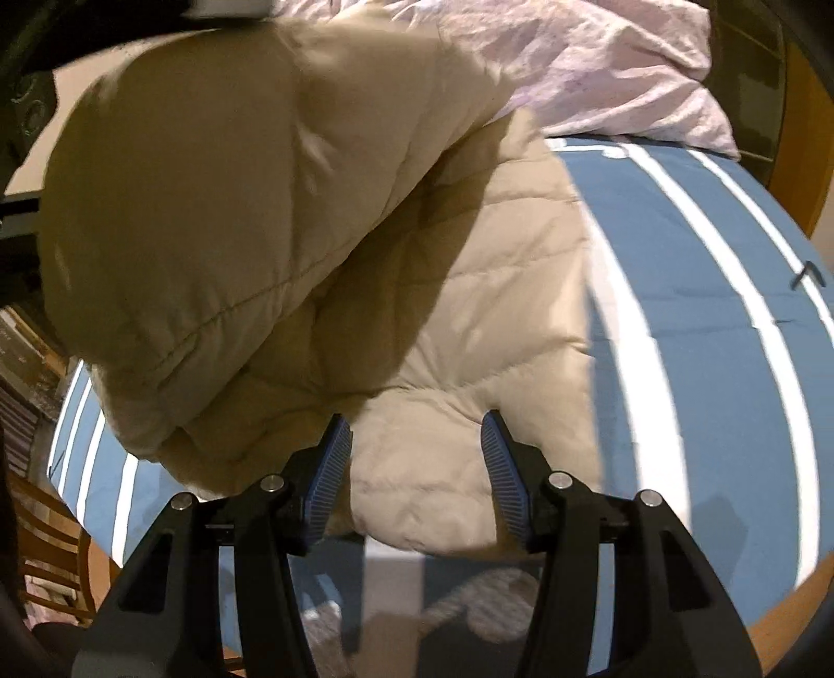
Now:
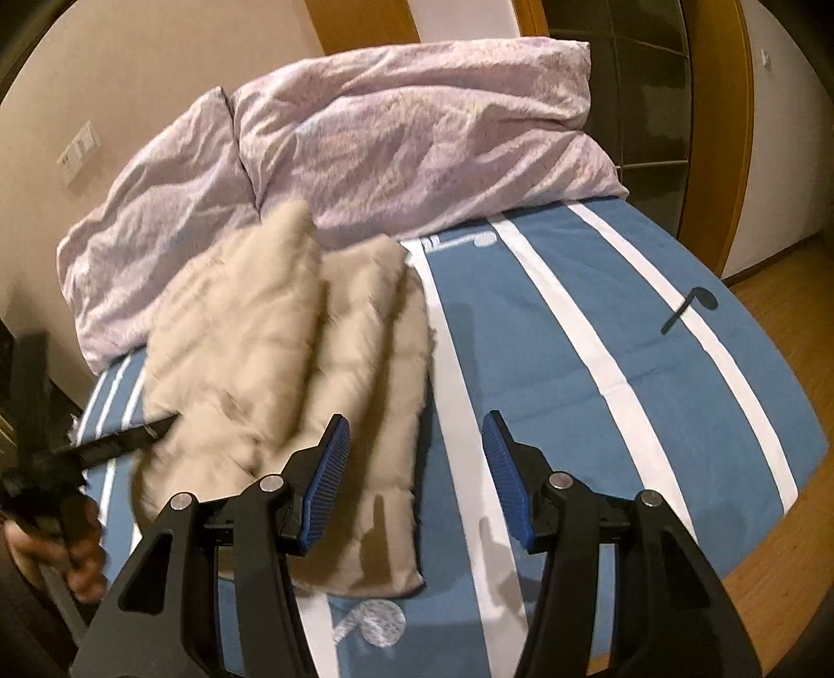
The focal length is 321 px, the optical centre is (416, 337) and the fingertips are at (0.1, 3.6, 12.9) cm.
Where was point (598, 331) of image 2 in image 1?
[744, 266]
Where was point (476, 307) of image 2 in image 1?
[621, 210]
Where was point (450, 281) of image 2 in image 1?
[587, 180]
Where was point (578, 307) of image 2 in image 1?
[721, 238]
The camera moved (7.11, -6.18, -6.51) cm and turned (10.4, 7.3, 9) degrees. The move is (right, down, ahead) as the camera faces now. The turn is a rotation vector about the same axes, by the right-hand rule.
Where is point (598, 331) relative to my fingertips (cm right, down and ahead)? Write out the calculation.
Same point in image 1: (744, 266)
Lens distortion: too large to triangulate
Estimated depth ≈ 26.4 cm
Right of the camera ≈ 16.9 cm
Down from the camera ≈ -0.5 cm
Offset = (right, down, depth) − fingertips = (16.9, -0.5, 26.4) − (0.1, 3.6, 12.9) = (16.8, -4.1, 13.5) cm
Would the fingertips close on that exact spot? no
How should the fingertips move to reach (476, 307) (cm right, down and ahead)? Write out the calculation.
Same point in image 1: (621, 210)
Lens distortion: too large to triangulate
Estimated depth ≈ 32.5 cm
Right of the camera = (x − centre x) × depth / focal length = (476 − 416) × 32.5 / 321 = 6.1 cm
Down from the camera = (y − centre y) × depth / focal length = (307 − 337) × 32.5 / 321 = -3.0 cm
Offset = (right, down, depth) − fingertips = (6.1, -3.0, 32.5) − (0.1, 3.6, 12.9) = (6.0, -6.6, 19.6) cm
Would the fingertips close on that exact spot? no
